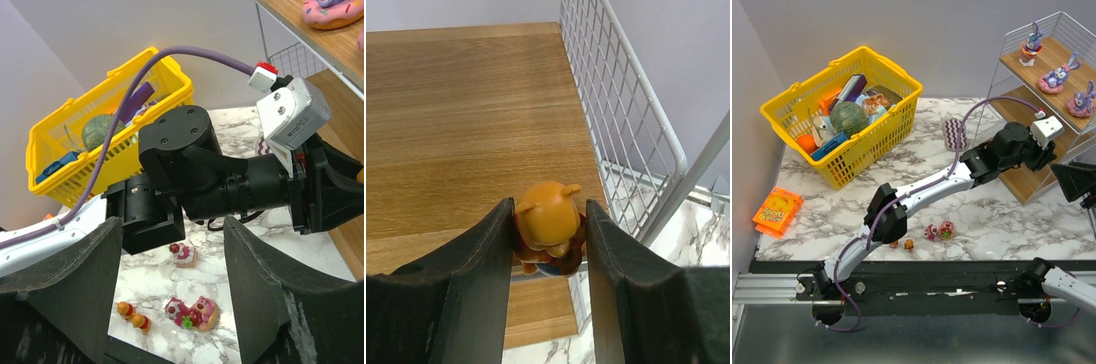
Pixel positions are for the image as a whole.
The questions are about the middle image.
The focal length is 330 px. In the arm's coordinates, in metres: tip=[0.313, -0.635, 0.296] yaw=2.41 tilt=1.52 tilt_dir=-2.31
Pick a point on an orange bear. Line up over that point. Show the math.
Orange bear: at (548, 223)
Where the gripper would land: (544, 326)
Gap right in the image ≈ -0.001 m
Gap up in the image ≈ -0.020 m (measured in the arm's xy plane; from this camera angle, the point appears above the landing spot)
Image right, in the arm's axes = (cos(yaw), sin(yaw)) = (cos(2.41), sin(2.41)) = (-0.744, 0.668)
Image up, in the arm's axes = (-sin(yaw), cos(yaw)) = (-0.668, -0.744)
Move = gap right × image right + gap up × image up = -0.001 × (-0.744, 0.668) + (-0.020) × (-0.668, -0.744) = (0.014, 0.014) m
Goal = tip + move = (0.313, -0.635) + (0.014, 0.014) = (0.327, -0.621) m
Length of the move = √(0.014² + 0.014²) = 0.01980 m
Lined up already (within 0.02 m)? 0.01980 < 0.02, so yes
